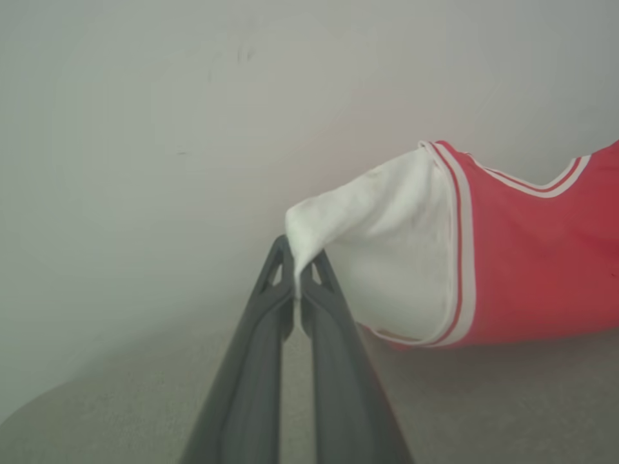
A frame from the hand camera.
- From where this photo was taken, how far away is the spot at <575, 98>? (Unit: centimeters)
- The camera sees the spot at <575, 98> at a depth of 43.9 centimeters.
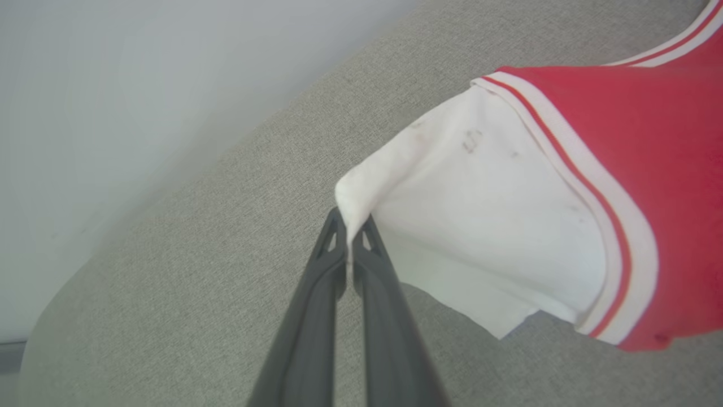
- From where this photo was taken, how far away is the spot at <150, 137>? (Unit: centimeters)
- The camera sees the spot at <150, 137> at a depth of 36.1 centimeters.
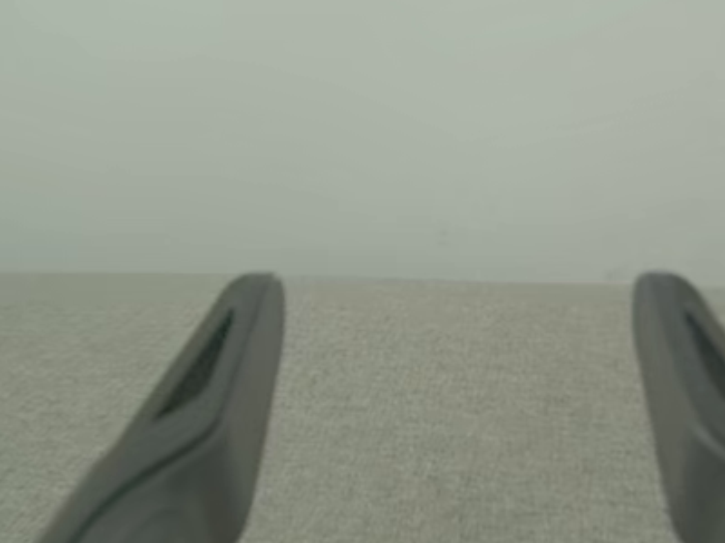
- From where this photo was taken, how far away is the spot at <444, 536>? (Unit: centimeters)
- The camera sees the spot at <444, 536> at a depth of 29.2 centimeters.
